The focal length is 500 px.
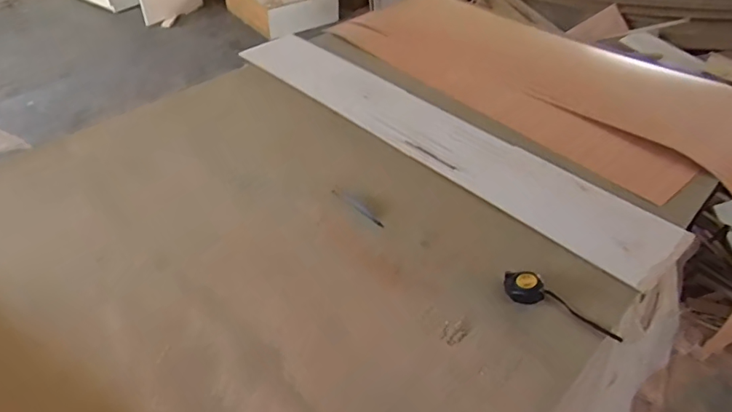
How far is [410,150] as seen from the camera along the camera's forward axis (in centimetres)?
117.9

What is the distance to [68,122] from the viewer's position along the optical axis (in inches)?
92.02

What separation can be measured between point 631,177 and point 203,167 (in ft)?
3.60

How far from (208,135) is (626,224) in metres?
0.96

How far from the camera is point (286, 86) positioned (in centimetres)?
141.2

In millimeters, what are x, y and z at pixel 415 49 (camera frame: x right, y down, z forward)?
(172, -547, 1735)

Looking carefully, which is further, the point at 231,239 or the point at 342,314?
the point at 231,239

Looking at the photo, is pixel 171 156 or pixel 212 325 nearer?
pixel 212 325

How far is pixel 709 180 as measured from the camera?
103.1 cm

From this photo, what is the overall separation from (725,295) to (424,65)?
1265 millimetres

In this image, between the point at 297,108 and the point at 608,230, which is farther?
the point at 297,108

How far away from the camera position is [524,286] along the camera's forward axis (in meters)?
0.85

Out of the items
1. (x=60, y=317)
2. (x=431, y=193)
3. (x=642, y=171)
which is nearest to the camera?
(x=60, y=317)

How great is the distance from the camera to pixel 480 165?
1.15 meters

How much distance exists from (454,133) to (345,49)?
0.54 metres

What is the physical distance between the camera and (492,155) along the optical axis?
117.4cm

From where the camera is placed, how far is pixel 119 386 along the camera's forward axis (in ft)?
2.42

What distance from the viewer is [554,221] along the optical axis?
1004 millimetres

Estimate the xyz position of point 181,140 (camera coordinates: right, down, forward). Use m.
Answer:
(-0.445, -0.158, 1.187)

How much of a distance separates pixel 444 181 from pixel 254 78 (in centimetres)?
69.7

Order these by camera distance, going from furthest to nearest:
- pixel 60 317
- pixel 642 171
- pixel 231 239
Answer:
pixel 642 171 > pixel 231 239 > pixel 60 317

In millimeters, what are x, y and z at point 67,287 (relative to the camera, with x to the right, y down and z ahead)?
(-520, 141, 853)

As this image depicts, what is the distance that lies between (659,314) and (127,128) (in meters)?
1.36
